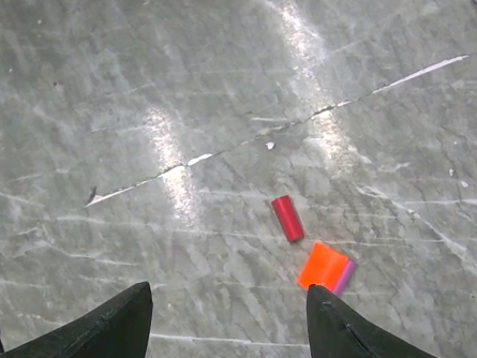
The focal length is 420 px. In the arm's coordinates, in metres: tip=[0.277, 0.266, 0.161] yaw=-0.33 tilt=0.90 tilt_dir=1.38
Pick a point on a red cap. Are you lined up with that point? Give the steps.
Red cap: pixel (282, 206)
Going straight down, the gripper lands at: (273, 270)
Error right in the picture ≈ 0.007 m
Error up in the picture ≈ 0.044 m
Picture right, in the arm's axes = (cos(yaw), sin(yaw)) = (cos(-0.33), sin(-0.33)) = (0.946, -0.324)
Picture up, in the arm's axes = (-sin(yaw), cos(yaw)) = (0.324, 0.946)
Move = error right × picture right + error up × picture up = 0.007 × (0.946, -0.324) + 0.044 × (0.324, 0.946) = (0.021, 0.039) m
Target = tip + move = (0.277, 0.266) + (0.021, 0.039) = (0.298, 0.305) m
Length of the move = √(0.021² + 0.039²) = 0.044 m
Lined up (within 0.02 m)? 0.044 ≥ 0.02, so no
